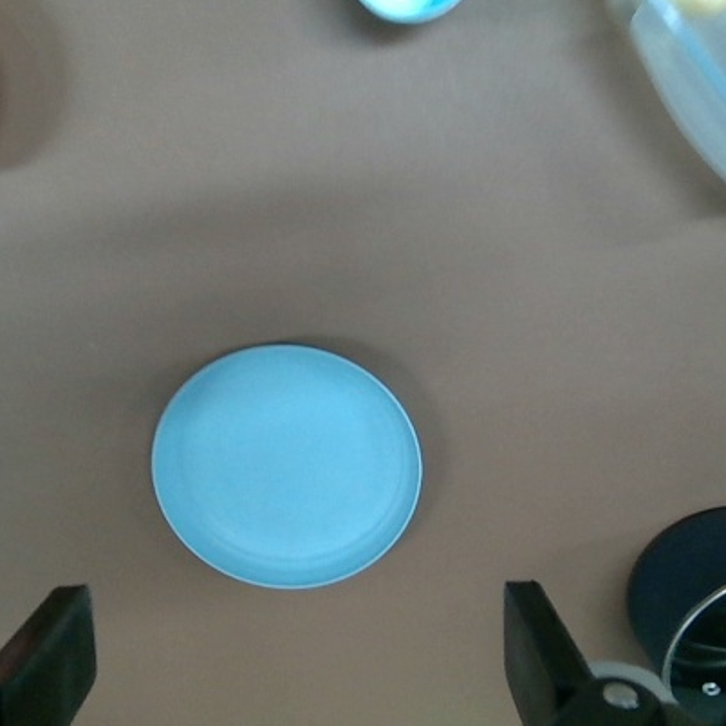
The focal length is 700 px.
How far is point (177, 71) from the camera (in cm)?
45.0
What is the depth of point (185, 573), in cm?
56.7
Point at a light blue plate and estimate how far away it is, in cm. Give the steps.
Location: (284, 454)
Edge pixels: (195, 375), (378, 559)
Span in pixels = √((378 − 195)² + (559 − 375)²) = 260 px
True span ≈ 19.9 cm
Depth = focal length × true span ÷ span in pixels = 700 × 19.9 ÷ 260 = 53.6 cm
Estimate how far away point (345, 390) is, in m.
0.516
